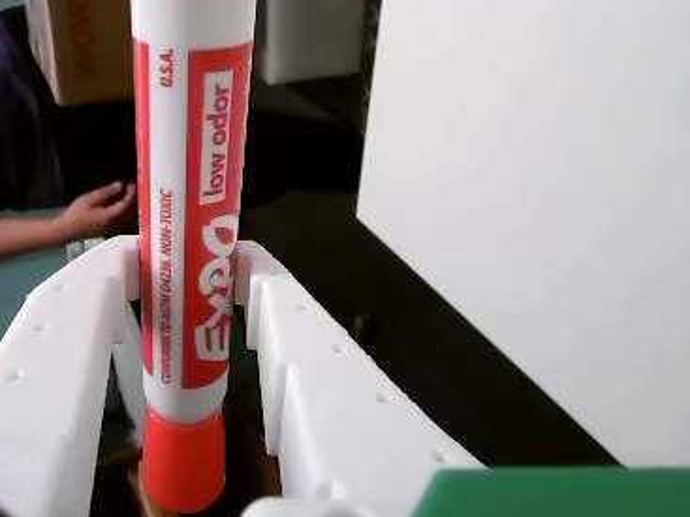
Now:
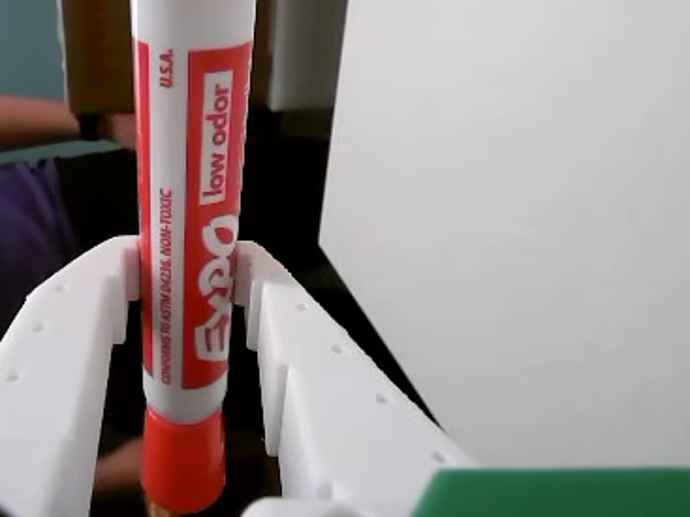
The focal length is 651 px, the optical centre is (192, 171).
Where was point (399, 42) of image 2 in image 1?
[460, 0]
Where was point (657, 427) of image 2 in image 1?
out of view
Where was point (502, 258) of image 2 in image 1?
[619, 211]
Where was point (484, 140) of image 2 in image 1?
[589, 92]
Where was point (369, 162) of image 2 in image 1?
[420, 127]
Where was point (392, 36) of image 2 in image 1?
out of view
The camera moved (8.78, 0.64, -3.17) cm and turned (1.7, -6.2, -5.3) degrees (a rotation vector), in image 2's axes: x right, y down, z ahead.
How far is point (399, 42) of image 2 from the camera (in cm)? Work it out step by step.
Match in image 1: (460, 0)
Lens distortion: small
With the camera's turn undone = (460, 0) rotated by (-1.7, 6.2, 5.3) degrees = (559, 42)
Parallax in x = 559 - 399 = 160 px
Pixels from centre = 559 - 192 = 367 px
Depth = (focal length * move right - pixels from centre * move ahead) / parallax = (651 * 8.78 - 367 * (-3.17)) / 160 = (5715.78 - (-1163.39)) / 160 = 6879.17 / 160 = 43.0 cm
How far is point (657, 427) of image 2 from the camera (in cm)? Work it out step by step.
Match in image 1: out of view, so can't triangulate
Depth by eye ≈ 24.6 cm
